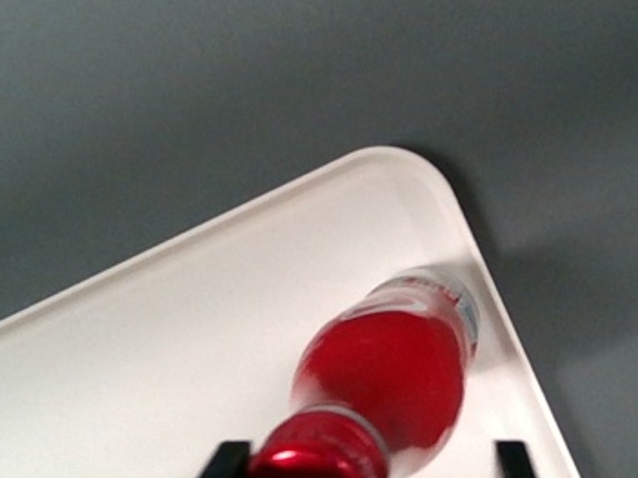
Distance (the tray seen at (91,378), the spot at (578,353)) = 9.1 inches
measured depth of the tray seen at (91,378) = 13.9 inches
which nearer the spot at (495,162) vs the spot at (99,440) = the spot at (495,162)
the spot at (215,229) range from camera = 13.1 inches
